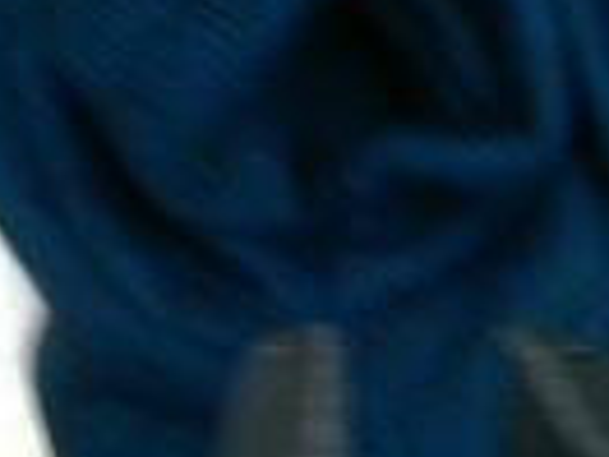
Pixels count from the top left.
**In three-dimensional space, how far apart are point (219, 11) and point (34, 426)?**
~8.1 cm

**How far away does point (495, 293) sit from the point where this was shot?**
~18.4 cm

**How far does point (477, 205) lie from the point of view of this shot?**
~18.3 cm

